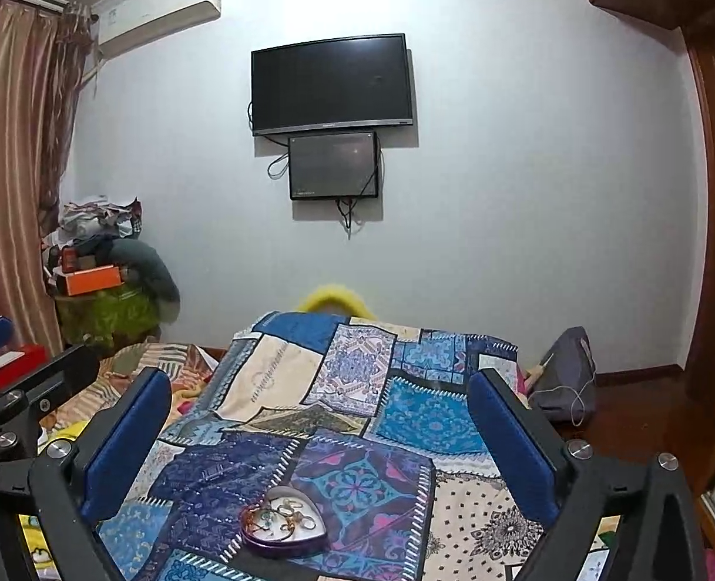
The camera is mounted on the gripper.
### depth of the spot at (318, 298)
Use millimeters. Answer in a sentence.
Measured from the camera, the spot at (318, 298) is 1736 mm away.

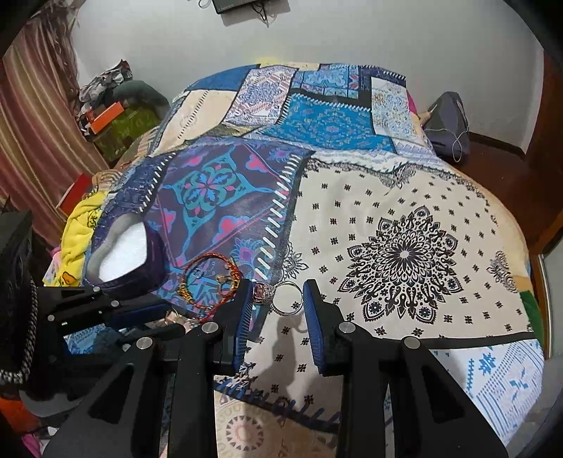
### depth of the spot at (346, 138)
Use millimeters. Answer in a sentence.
Measured from the camera, the spot at (346, 138) is 400 mm away.

